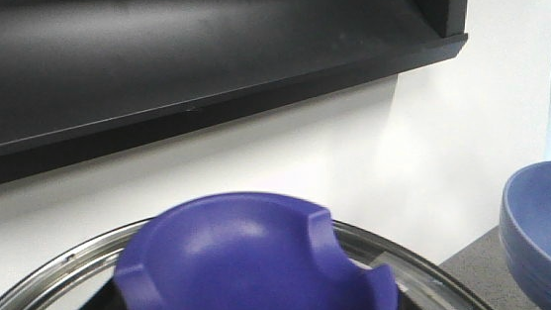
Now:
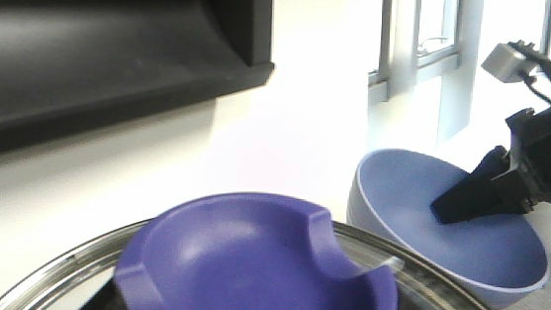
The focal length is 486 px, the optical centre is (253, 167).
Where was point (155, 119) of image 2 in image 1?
[341, 92]
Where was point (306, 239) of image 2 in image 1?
moved
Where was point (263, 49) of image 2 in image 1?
[457, 18]
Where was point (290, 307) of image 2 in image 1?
moved
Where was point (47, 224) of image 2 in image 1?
[251, 185]
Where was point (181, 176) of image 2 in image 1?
[360, 149]
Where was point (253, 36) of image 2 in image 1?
[449, 5]
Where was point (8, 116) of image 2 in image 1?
[241, 85]
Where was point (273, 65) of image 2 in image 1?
[466, 36]
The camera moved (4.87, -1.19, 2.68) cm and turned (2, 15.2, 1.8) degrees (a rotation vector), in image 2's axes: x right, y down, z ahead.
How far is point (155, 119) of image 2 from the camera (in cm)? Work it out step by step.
Match in image 1: (341, 92)
Lens distortion: small
Corrected for the turn = (341, 92) rotated by (-2, -15.2, -1.8) degrees = (209, 109)
Shift in x = 209 - 155 = 54 px
Pixels from centre = 209 - 253 = -44 px
Depth = (focal length * move right - pixels from centre * move ahead) / shift = (486 * 4.87 - (-44) * 2.68) / 54 = (2366.82 - (-117.92)) / 54 = 2484.74 / 54 = 46.0 cm
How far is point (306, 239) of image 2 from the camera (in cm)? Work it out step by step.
Match in image 1: it moved, so can't triangulate
Depth by eye ~ 12.1 cm
